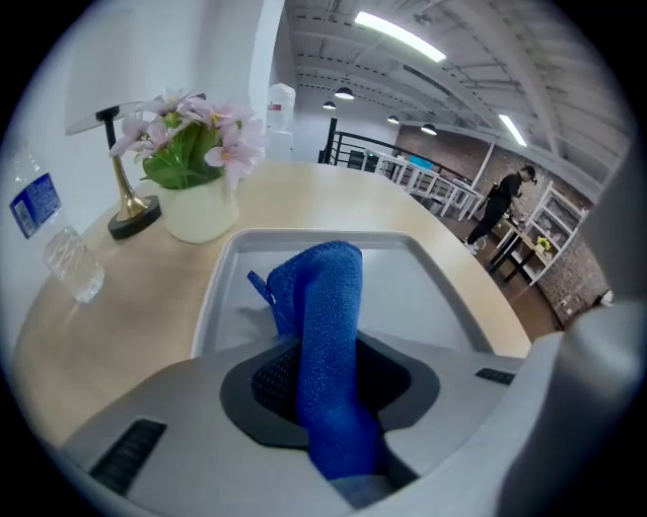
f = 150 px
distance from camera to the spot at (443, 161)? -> 369.4 cm from the camera.
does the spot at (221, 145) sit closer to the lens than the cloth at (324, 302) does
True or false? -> false
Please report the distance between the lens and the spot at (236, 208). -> The camera is 21.8 cm from the spot at (236, 208).
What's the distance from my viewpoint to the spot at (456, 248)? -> Approximately 29.1 cm.
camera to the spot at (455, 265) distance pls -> The camera is 24.2 cm from the spot at (455, 265).
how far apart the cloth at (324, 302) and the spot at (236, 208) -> ~21.3 cm
